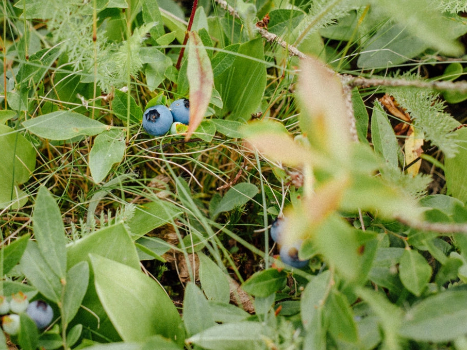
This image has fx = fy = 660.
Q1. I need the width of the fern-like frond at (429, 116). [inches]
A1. 0.5 in.

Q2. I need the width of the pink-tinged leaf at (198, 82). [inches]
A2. 0.3 in.

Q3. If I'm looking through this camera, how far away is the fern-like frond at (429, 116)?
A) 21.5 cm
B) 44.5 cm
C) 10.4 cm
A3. A

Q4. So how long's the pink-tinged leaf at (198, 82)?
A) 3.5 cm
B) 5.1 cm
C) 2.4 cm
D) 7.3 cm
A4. A

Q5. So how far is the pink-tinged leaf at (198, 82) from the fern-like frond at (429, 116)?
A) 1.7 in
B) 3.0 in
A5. B

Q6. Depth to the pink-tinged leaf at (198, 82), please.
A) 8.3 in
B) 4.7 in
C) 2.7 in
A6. A

